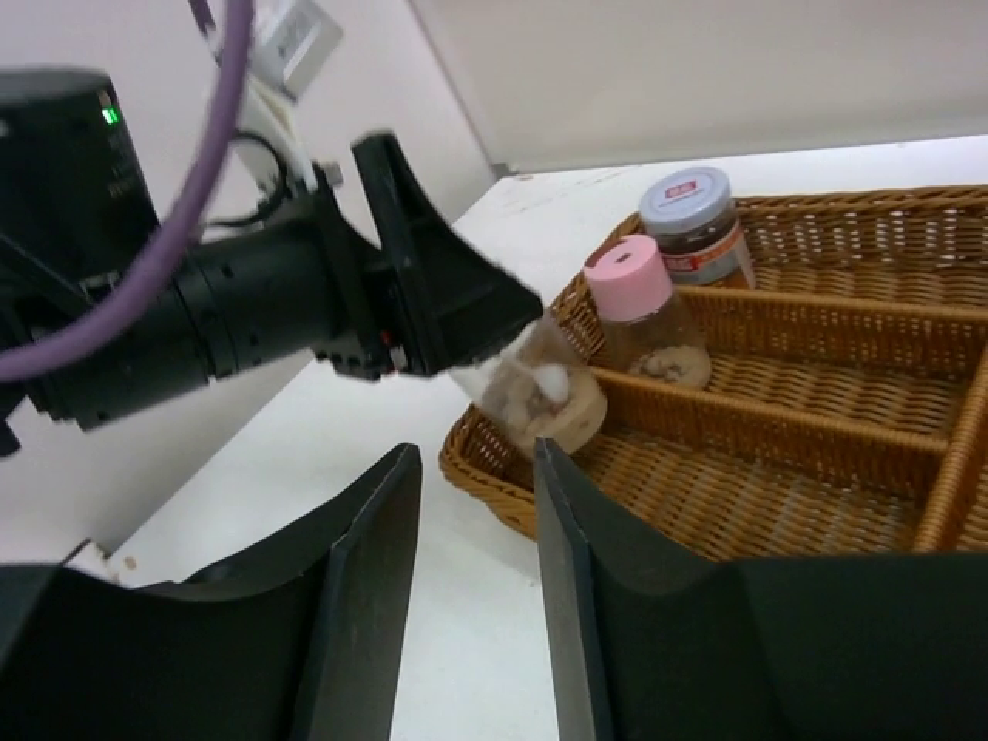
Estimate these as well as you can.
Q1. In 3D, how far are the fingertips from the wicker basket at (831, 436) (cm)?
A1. That's about 21.8 cm.

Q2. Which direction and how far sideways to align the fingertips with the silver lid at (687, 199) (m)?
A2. Should be 0.134 m to the right.

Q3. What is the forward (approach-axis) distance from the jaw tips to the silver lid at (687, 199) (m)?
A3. Close to 0.267 m.

